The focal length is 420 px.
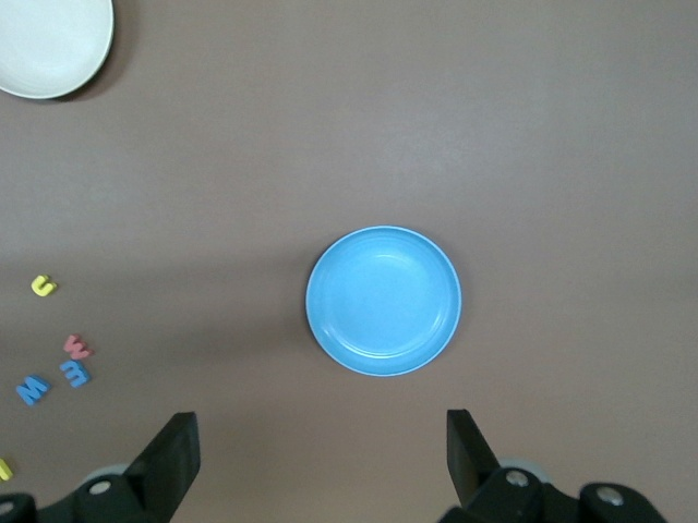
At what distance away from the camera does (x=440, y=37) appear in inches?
20.20

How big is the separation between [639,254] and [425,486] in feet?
1.42

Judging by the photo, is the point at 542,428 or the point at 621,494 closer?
the point at 621,494

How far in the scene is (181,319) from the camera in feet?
1.88

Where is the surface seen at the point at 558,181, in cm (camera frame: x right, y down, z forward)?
(26.5, -10.5, 53.6)

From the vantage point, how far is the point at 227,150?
0.54 metres

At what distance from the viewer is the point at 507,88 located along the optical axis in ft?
1.71

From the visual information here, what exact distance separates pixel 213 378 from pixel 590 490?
55.9 centimetres

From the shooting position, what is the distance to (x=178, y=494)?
0.13 meters

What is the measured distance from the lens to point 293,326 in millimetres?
573

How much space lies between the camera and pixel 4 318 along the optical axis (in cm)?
57.8

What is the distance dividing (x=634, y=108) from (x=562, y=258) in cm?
20.4

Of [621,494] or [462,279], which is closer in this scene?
[621,494]

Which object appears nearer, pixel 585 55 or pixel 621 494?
pixel 621 494

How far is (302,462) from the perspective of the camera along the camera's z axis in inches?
23.80

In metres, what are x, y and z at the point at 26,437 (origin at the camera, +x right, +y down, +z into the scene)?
(-0.470, 0.252, 0.605)

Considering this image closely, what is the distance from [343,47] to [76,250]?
438mm

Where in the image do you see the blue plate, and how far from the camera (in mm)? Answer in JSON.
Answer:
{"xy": [383, 302], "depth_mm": 558}
